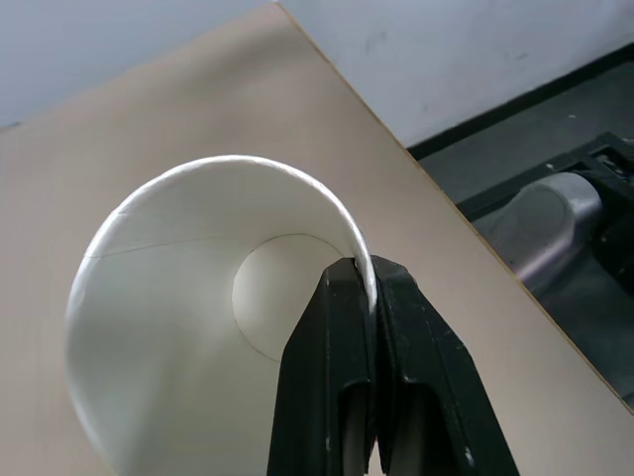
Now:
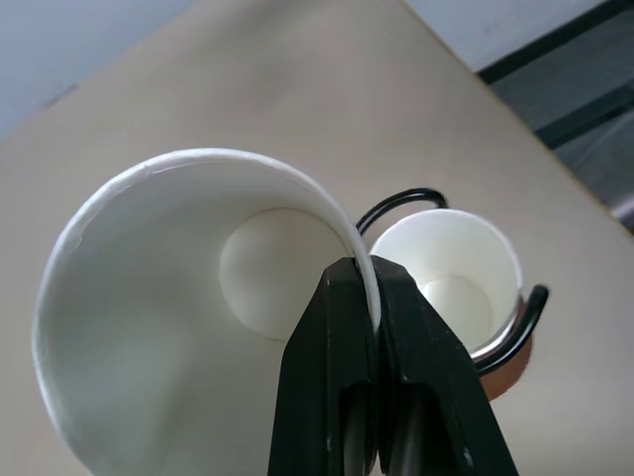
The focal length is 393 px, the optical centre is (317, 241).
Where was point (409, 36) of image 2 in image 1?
[330, 111]
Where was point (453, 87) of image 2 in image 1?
[365, 158]
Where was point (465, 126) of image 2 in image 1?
[373, 192]
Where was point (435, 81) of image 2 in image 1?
[350, 151]
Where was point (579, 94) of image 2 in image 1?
[489, 176]
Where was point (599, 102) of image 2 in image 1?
[506, 184]
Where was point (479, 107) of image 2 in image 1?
[386, 176]
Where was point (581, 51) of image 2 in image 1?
[491, 140]
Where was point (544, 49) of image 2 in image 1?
[461, 135]
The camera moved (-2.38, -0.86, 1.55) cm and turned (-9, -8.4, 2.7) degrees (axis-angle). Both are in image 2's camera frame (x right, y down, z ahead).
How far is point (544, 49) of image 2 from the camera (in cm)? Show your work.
Same point in image 1: (461, 135)
Lens distortion: small
Without the rotation = (461, 135) rotated by (9, 8.4, -2.7) degrees = (535, 46)
Shift in x = 535 - 544 = -9 px, too small to triangulate
Estimated depth ≈ 98.9 cm
